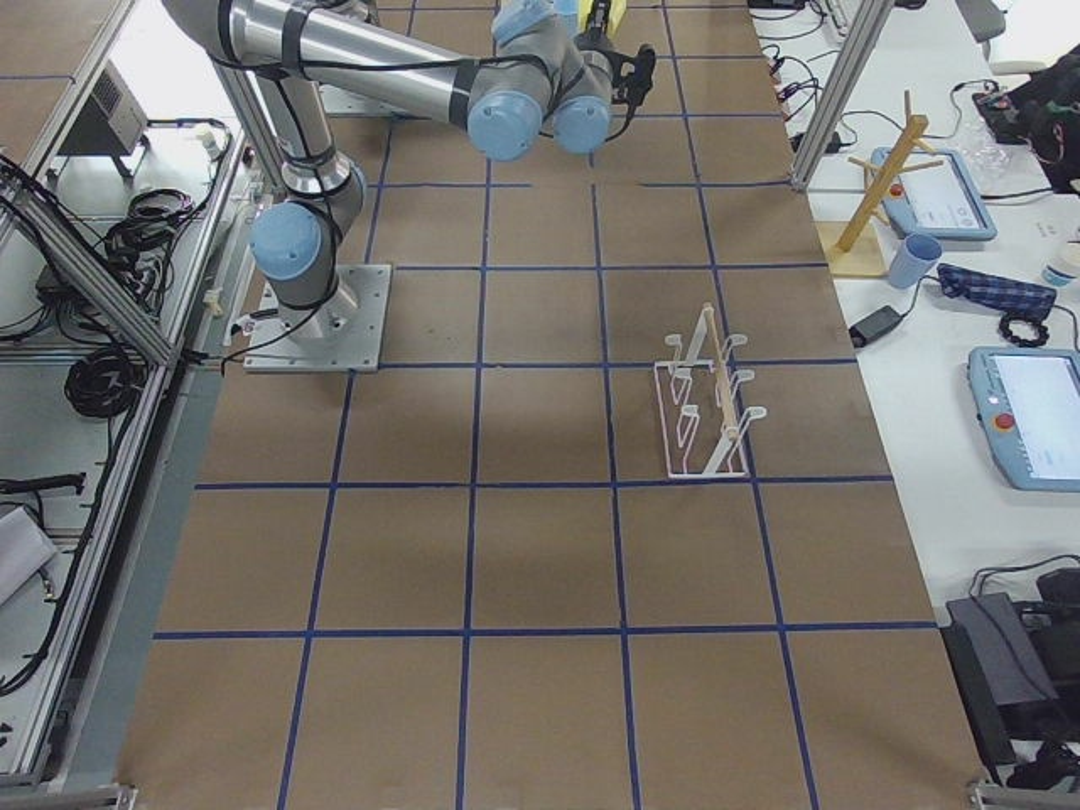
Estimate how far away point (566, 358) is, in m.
1.187
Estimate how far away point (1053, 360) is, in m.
1.229
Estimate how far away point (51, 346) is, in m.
1.983
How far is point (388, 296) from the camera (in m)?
1.254
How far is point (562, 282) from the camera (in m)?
1.280
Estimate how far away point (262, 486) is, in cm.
106.1
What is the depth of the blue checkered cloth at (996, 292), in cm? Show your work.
Physical size ~ 23.3 cm
Opposite edges: (939, 280), (1053, 304)
Apparent size = sqrt((1053 - 939)**2 + (304 - 280)**2) = 116 px
Focal length ~ 620 px
Depth = focal length * physical size / apparent size = 620 * 23.3 / 116 = 124.5 cm
